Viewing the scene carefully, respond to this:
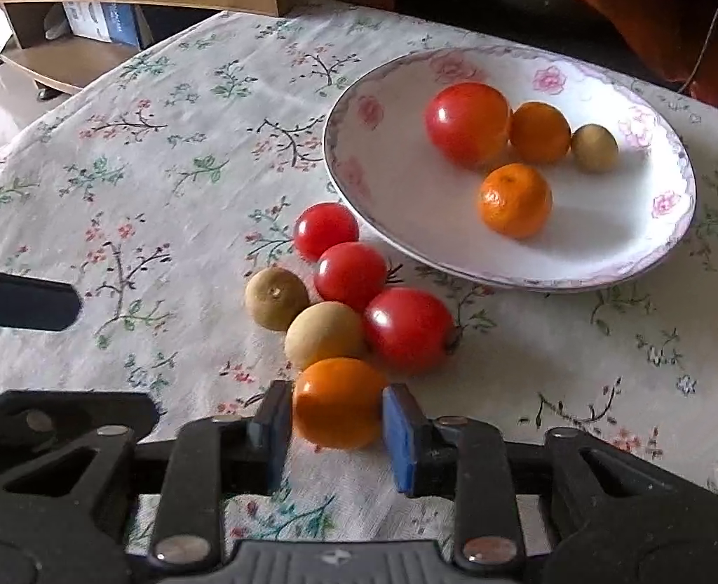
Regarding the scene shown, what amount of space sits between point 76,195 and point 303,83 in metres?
0.163

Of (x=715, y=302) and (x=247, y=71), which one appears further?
(x=247, y=71)

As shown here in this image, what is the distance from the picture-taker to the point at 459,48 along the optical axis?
0.284 metres

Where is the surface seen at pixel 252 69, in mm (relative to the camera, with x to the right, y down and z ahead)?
(-74, -155, 338)

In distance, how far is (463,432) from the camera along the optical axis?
9.7cm

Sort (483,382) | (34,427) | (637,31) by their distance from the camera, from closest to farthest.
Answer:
(34,427), (483,382), (637,31)

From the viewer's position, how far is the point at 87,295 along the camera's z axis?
0.745 ft

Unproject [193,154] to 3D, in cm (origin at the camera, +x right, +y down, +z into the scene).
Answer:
(-9.4, -7.8, 28.2)

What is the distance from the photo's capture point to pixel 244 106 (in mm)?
311

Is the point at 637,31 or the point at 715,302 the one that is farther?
the point at 637,31

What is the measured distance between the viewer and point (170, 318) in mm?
220

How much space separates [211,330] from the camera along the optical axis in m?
0.216

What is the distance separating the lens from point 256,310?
0.659 feet

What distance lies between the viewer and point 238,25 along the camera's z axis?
0.388 meters

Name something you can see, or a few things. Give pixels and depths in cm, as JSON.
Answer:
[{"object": "plate", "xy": [675, 222], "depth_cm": 19.5}]

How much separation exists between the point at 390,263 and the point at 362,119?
3.21 inches

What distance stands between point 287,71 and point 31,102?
92.3 centimetres

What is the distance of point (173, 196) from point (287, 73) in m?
0.132
